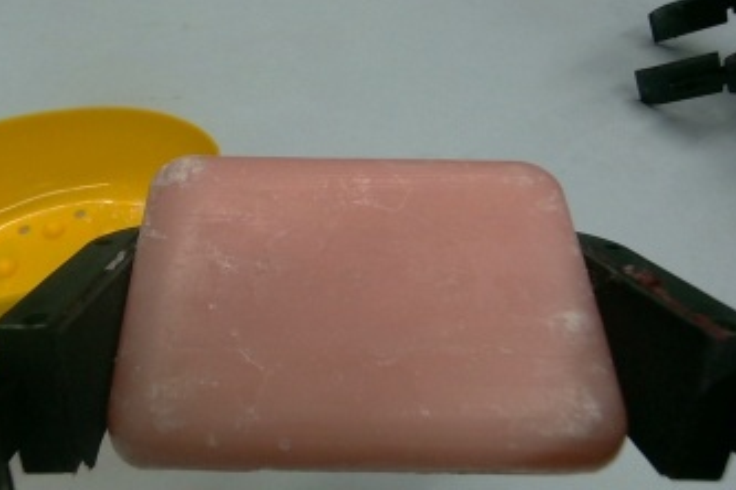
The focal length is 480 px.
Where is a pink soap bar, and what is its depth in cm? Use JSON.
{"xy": [363, 329], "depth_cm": 7.1}
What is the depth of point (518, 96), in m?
0.294
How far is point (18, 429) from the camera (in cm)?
6.5
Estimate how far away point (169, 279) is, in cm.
7.5
